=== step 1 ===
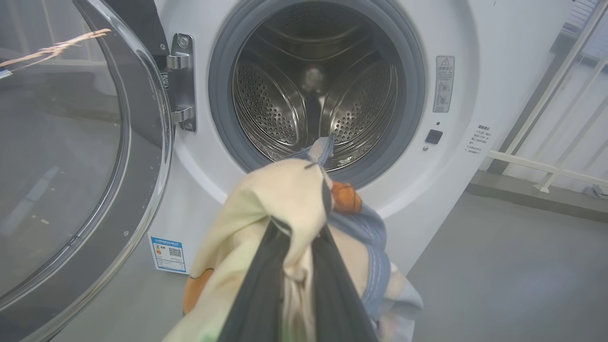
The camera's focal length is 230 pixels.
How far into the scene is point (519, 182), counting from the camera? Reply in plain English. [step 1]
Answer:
The camera's distance to point (519, 182) comes out to 148.0 centimetres.
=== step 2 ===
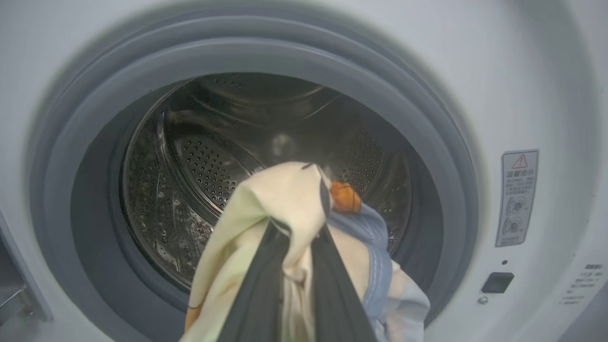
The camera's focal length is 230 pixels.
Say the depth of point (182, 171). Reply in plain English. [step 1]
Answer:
Looking through the camera, point (182, 171) is about 41.2 centimetres away.
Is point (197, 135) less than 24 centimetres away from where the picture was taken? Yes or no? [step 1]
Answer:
no
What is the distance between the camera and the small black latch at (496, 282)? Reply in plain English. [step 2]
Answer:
The small black latch at (496, 282) has a depth from the camera of 19.5 centimetres.
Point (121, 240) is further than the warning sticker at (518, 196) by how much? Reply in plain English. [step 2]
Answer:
The additional distance from the camera to point (121, 240), beyond the warning sticker at (518, 196), is 6.9 centimetres.
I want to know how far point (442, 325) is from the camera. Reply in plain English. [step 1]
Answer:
Point (442, 325) sits 58.0 centimetres from the camera.
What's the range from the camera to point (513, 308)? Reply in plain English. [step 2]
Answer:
Measured from the camera, point (513, 308) is 20.1 centimetres away.
